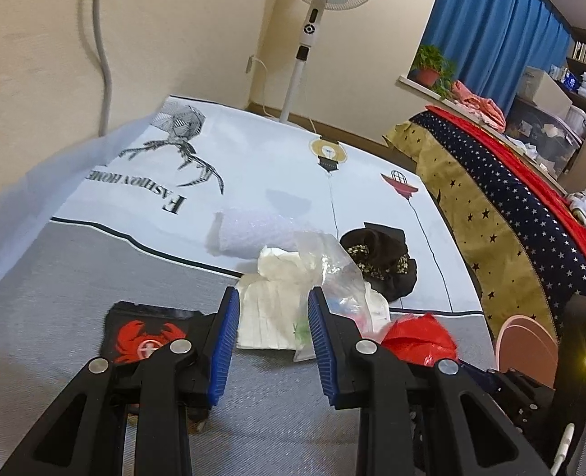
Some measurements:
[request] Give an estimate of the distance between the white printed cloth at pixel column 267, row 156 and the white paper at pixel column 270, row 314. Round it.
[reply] 26 cm
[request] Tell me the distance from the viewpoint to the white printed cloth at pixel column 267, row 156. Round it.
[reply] 38 cm
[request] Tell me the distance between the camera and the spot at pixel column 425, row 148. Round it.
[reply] 82 cm
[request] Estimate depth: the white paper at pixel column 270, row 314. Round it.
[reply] 18 cm
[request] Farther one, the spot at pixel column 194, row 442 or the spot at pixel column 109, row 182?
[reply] the spot at pixel column 109, row 182
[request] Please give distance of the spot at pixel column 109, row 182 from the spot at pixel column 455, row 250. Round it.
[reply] 43 cm
